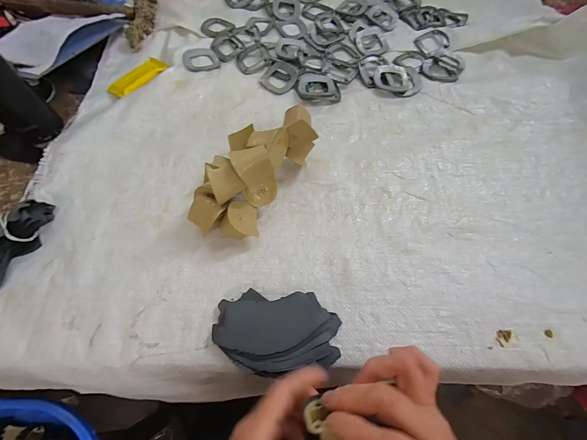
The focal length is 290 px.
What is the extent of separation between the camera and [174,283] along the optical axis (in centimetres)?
34.4

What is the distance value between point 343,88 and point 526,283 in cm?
40.0

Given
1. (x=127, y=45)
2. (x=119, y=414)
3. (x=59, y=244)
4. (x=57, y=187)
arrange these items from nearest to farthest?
(x=59, y=244) < (x=57, y=187) < (x=127, y=45) < (x=119, y=414)

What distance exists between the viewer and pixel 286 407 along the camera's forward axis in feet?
0.720

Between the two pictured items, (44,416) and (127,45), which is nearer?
(44,416)

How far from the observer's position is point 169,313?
327mm

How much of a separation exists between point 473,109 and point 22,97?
689 mm

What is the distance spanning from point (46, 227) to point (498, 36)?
813 millimetres

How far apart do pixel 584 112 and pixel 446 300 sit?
417 mm

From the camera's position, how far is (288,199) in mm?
401

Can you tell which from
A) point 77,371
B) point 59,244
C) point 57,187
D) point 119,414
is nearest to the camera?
point 77,371

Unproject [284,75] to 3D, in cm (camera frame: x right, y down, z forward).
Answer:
(-1.6, -25.7, 50.9)

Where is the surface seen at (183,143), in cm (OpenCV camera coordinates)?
(-17.1, -11.9, 44.6)

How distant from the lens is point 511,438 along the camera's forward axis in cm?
84.3

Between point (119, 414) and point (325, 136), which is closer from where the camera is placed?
point (325, 136)

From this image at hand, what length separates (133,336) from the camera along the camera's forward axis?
315 mm

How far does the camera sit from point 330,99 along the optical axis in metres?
0.485

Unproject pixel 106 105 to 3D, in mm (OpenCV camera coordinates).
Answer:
(-312, -191, 476)

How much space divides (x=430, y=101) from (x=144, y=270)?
515 mm

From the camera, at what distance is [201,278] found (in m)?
0.349

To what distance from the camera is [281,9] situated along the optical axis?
0.606 meters

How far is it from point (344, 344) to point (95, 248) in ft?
1.069

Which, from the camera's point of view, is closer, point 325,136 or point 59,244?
point 59,244
